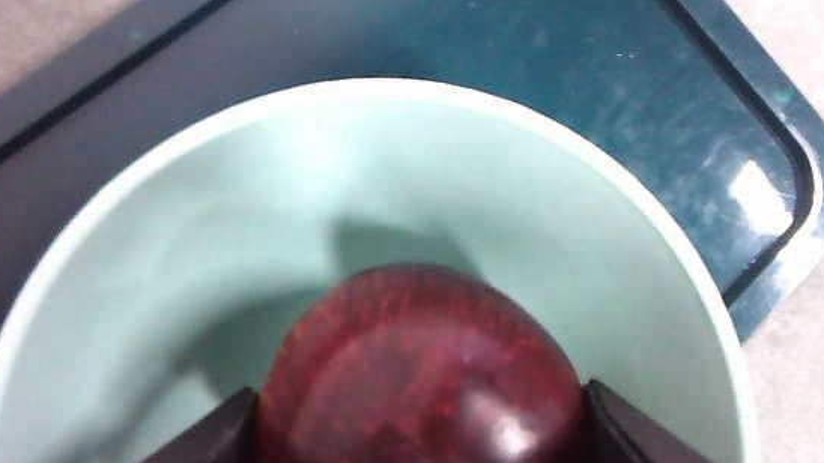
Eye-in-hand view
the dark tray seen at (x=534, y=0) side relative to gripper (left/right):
right
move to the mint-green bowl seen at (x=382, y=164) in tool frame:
left by 9 millimetres / up by 37 millimetres / forward by 30 millimetres
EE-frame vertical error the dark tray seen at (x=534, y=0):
up by 67 millimetres
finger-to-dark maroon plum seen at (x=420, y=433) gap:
28 millimetres
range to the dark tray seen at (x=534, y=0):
187 millimetres
